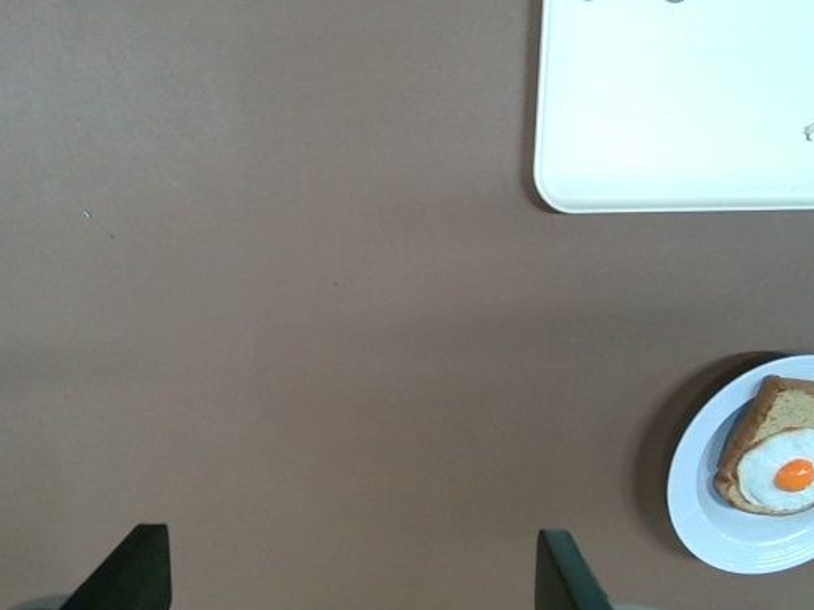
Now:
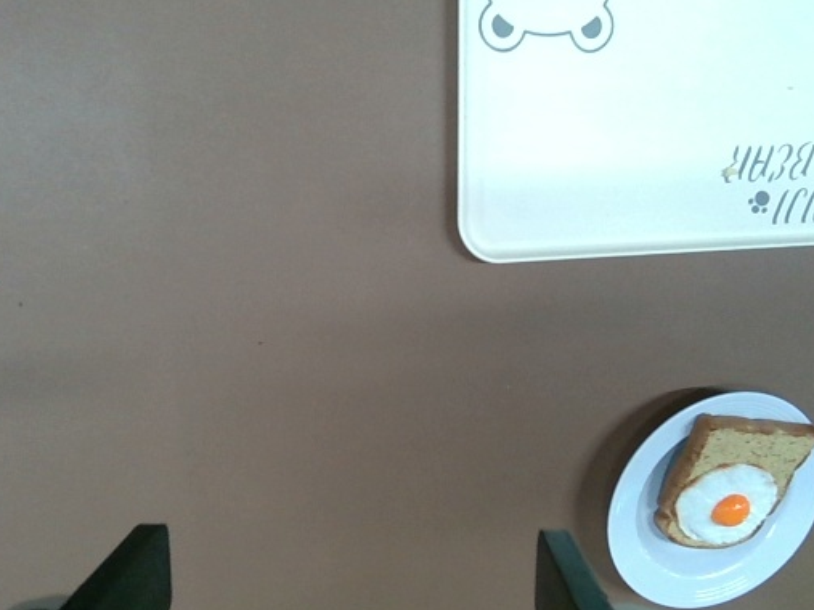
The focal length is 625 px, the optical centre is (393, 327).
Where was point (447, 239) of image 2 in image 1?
[520, 193]
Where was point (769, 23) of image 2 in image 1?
out of view
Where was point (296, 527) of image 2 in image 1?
[360, 470]
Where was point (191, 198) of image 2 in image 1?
[277, 139]
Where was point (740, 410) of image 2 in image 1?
[811, 373]
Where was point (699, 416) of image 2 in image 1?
[767, 377]
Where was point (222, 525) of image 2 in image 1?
[290, 464]
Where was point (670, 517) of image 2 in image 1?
[731, 480]
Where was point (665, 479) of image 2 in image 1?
[728, 440]
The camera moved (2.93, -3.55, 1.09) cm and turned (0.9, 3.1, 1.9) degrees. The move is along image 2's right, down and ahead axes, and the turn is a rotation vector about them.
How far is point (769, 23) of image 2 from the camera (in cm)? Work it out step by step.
Same point in image 1: out of view, so can't triangulate
Depth ~ 48.5 cm
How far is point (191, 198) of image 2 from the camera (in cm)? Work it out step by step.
Same point in image 1: (277, 139)
Lens distortion: small
With the camera's turn undone = (277, 139) rotated by (-0.9, -3.1, -1.9) degrees = (236, 152)
Parallax in y = 152 - 198 = -46 px
Pixels from centre = 152 - 327 = -175 px
Depth = (focal length * move down - pixels from centre * move ahead) / parallax = (625 * (-3.55) - (-175) * 1.09) / (-46) = (-2218.75 - (-190.75)) / (-46) = -2028 / (-46) = 44.1 cm
